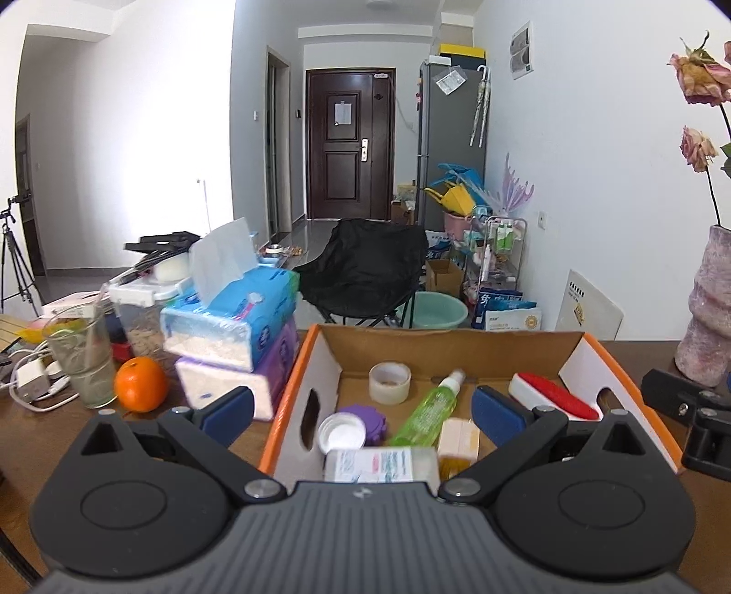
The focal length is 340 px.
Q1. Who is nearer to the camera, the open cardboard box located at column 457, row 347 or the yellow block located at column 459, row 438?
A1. The yellow block sits closer.

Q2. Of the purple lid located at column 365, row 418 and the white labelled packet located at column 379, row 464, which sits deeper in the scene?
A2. The purple lid is further.

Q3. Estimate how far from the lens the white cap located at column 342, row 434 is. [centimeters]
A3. The depth is 27.4 cm.

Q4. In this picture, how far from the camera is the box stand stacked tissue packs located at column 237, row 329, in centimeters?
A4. 28.0 cm.

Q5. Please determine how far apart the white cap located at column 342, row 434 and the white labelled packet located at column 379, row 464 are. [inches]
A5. Roughly 2.1 in.

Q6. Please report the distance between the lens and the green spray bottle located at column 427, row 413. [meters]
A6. About 0.296 m.

